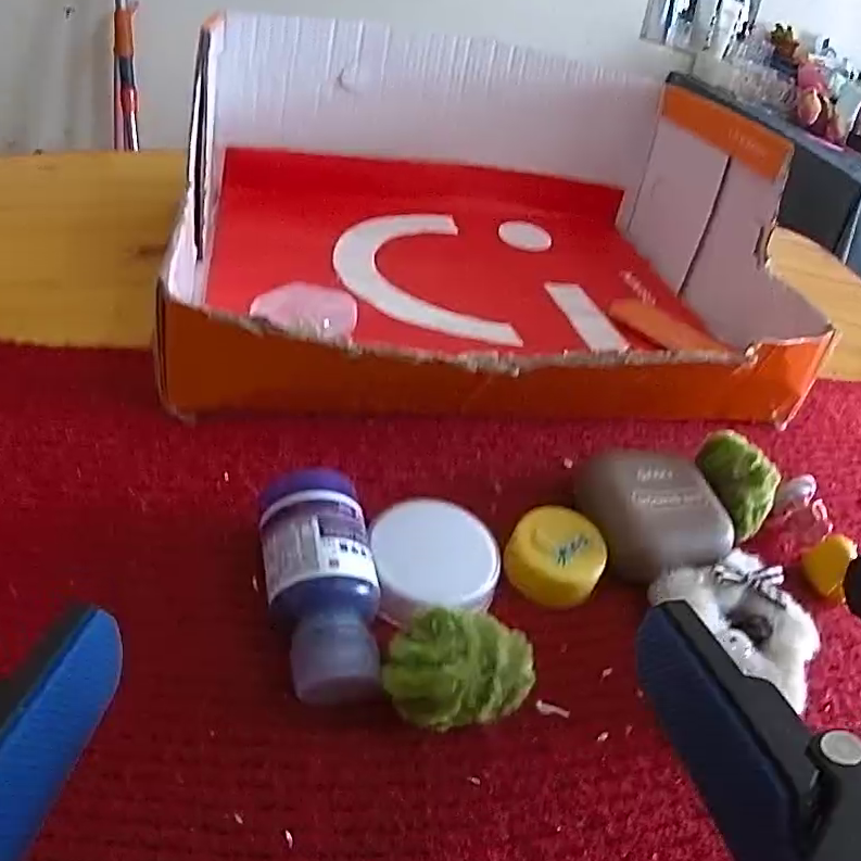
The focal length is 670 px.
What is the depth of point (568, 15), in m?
1.175
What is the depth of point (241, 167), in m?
0.356
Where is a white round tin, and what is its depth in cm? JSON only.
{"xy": [439, 555], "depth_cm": 17.8}
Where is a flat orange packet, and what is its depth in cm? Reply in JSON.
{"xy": [665, 325], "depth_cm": 29.8}
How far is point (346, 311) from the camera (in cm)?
24.9
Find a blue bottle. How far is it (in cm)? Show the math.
Position in the image: (323, 571)
Opposite edges: (266, 599), (379, 576)
Apparent size = √((379 - 266)² + (599 - 576)²) = 115 px
Actual size ≈ 2.7 cm
Distance from the camera = focal length × actual size / apparent size = 670 × 2.7 / 115 = 15.7 cm
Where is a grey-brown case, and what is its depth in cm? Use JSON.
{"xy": [654, 514], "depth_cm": 19.1}
